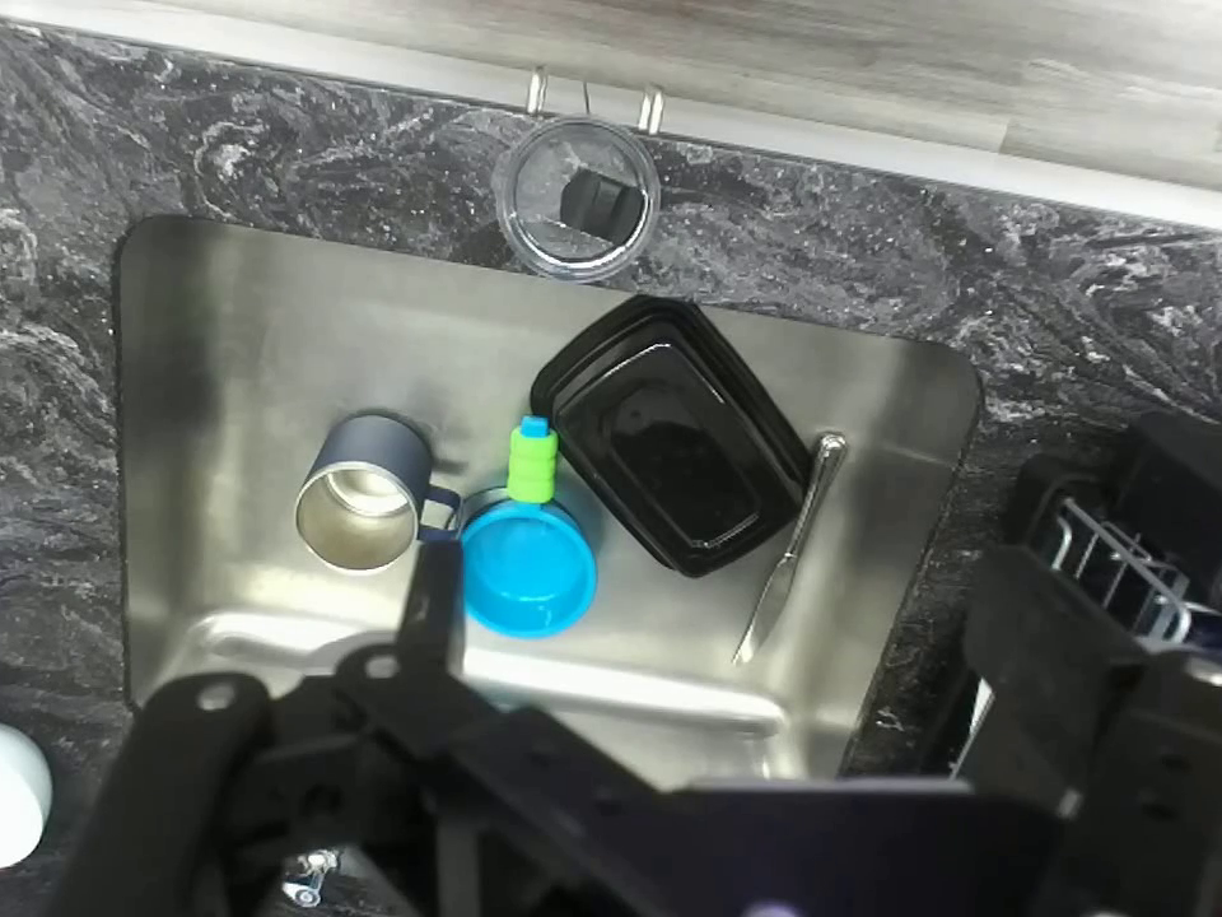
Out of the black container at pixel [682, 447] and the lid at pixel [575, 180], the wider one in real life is the black container.
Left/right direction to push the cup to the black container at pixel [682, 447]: right.
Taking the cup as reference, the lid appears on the right side in the photo.
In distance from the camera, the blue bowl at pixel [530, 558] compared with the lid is farther.
